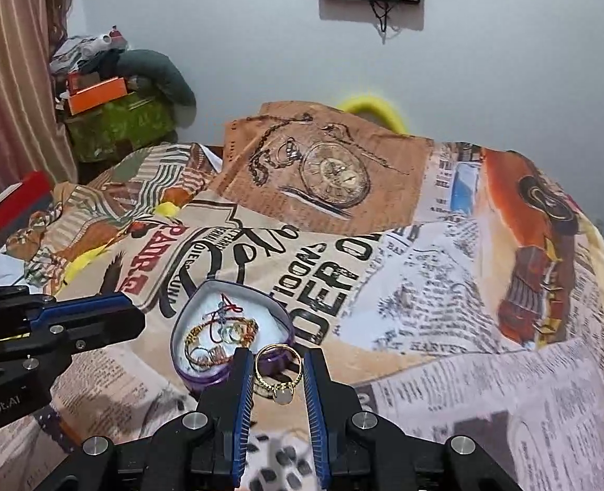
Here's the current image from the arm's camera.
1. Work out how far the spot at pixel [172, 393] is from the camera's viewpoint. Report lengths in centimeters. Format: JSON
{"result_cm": 23.0}
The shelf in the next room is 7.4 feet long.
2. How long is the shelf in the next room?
7.4 feet
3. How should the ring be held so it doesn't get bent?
Gently, with a light grip.
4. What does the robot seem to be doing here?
It seems to be picking up a piece of jewelry from a box or putting it back in.
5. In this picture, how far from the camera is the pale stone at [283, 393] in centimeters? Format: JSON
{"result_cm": 23.3}
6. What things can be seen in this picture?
There is a ring, an open box of jewelry, a printed cover, black gripper fingers, a curtain and a pile of items by the wall.
